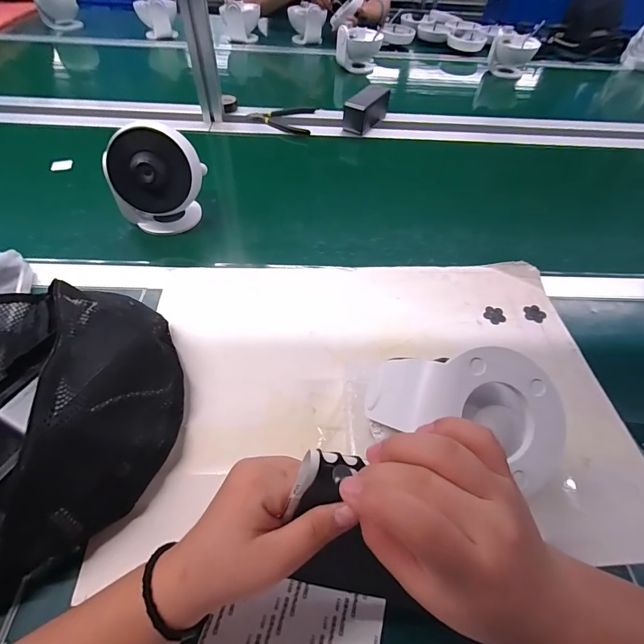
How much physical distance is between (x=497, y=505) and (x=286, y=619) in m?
0.20

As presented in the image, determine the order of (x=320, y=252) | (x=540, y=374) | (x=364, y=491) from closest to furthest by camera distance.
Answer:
1. (x=364, y=491)
2. (x=540, y=374)
3. (x=320, y=252)

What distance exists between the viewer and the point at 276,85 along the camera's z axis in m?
1.23

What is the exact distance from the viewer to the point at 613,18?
3.918ft

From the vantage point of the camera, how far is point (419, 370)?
0.791 feet

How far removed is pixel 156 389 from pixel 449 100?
1.27m

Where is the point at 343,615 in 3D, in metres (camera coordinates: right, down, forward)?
(0.016, 0.214, 0.263)

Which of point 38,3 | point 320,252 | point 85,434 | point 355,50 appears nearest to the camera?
point 85,434

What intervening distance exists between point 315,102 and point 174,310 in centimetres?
115.3

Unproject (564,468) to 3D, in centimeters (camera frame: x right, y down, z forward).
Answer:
(22.8, 13.8, 34.0)

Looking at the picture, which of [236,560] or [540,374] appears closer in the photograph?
[236,560]

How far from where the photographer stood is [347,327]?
16.81 inches

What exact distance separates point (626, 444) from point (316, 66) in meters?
1.32

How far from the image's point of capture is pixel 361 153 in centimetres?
78.0

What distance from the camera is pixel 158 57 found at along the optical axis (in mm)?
1168

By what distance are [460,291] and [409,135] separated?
46.7 centimetres

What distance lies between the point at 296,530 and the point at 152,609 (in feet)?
0.30

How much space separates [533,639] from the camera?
0.16 m

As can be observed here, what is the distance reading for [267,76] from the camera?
120.8cm

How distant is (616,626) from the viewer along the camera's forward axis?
0.602 ft

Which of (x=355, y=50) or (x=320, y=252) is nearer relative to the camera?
(x=320, y=252)

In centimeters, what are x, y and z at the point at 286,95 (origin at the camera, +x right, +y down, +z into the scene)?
(-12.6, -79.0, 126.2)
